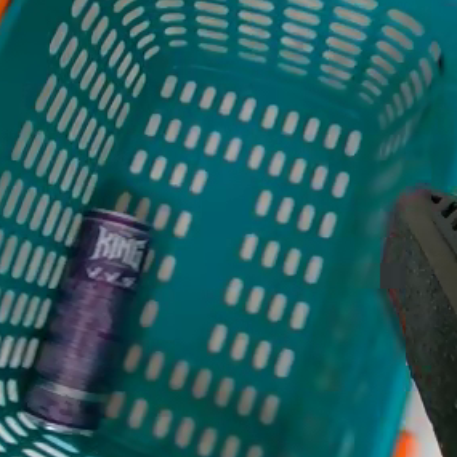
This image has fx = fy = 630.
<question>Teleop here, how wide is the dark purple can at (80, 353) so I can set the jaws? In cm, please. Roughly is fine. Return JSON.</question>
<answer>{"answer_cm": 5}</answer>
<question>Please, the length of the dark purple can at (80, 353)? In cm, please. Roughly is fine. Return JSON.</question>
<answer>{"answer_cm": 15}</answer>
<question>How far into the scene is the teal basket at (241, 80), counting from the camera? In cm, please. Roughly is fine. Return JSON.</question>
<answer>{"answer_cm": 54}</answer>
